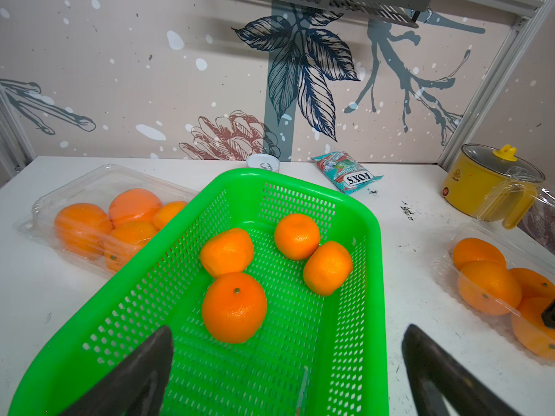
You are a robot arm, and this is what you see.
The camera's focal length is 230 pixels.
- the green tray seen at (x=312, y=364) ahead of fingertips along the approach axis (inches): 4
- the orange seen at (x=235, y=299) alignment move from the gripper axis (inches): left by 2, down by 5
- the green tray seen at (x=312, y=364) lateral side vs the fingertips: right
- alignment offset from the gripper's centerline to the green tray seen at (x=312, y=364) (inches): right by 1, down by 8
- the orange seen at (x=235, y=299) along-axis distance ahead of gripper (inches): 5
